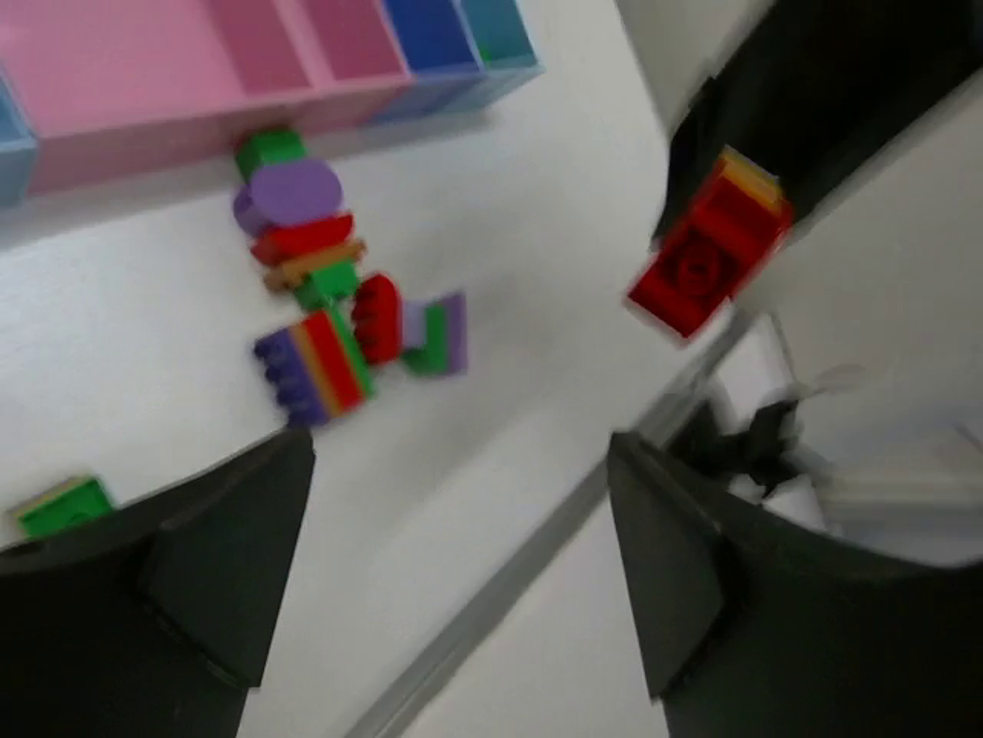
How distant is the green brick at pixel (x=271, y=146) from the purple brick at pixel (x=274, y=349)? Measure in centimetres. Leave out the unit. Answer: 13
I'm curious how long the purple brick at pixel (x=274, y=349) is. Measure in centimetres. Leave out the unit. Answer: 6
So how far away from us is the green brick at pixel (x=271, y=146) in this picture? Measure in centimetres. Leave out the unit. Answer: 37
